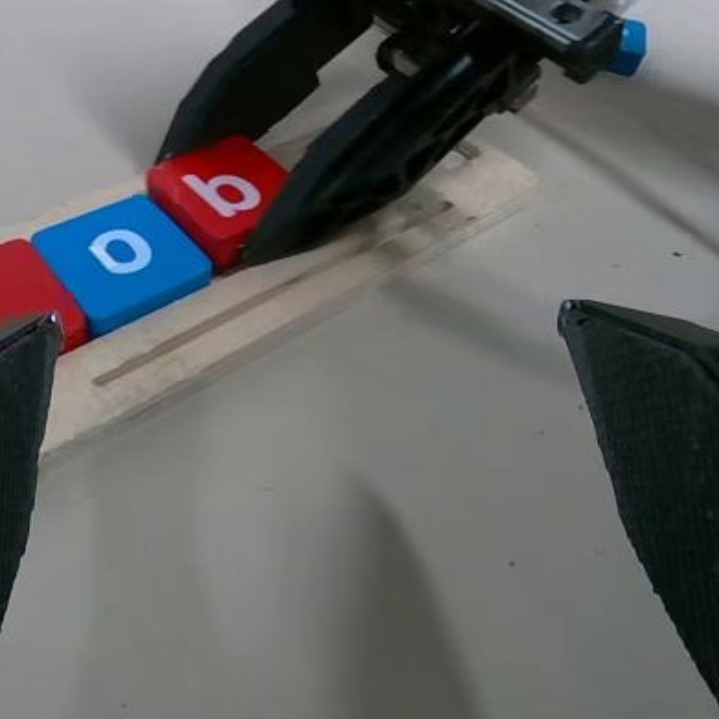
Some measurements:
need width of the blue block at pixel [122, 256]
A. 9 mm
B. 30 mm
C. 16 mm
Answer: B. 30 mm
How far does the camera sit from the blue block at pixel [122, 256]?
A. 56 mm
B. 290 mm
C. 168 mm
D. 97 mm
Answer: C. 168 mm
